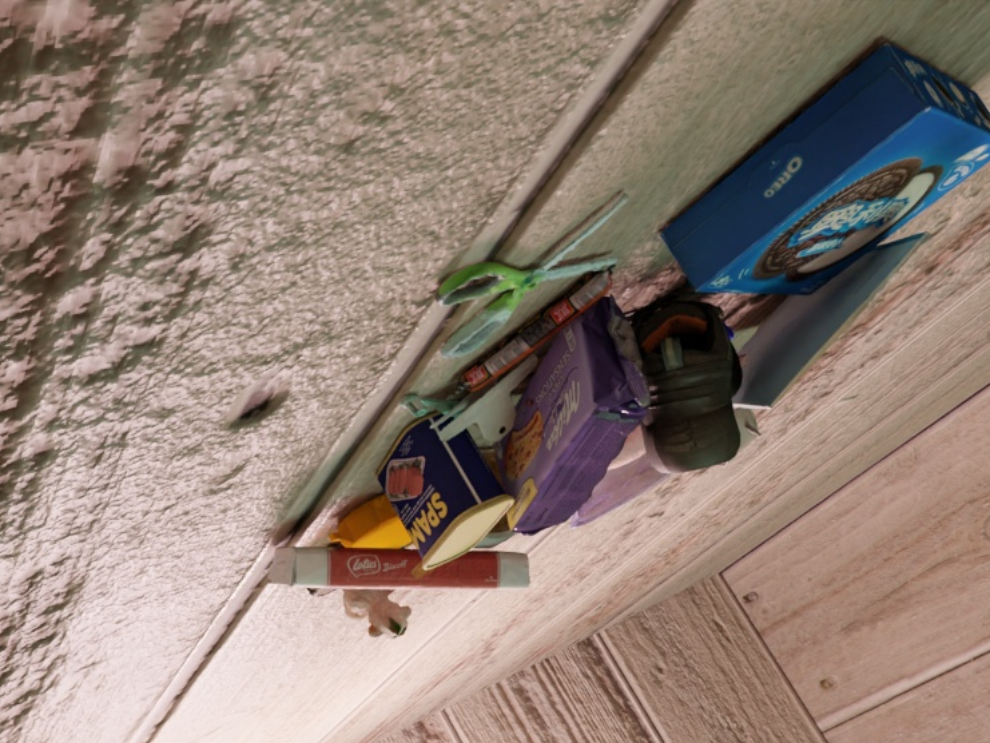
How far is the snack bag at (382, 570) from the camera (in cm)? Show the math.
Opposite edges: (268, 567), (530, 568)
Physical size ≈ 23.4 cm
Apparent size = √((530 - 268)² + (568 - 567)²) = 262 px
Focal length ≈ 1230 px
Depth = focal length × physical size / apparent size = 1230 × 23.4 / 262 = 109.9 cm
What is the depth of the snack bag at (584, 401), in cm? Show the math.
Opposite edges: (635, 341), (506, 524)
Physical size ≈ 17.4 cm
Apparent size = √((635 - 506)² + (524 - 341)²) = 224 px
Depth = focal length × physical size / apparent size = 1230 × 17.4 / 224 = 95.5 cm
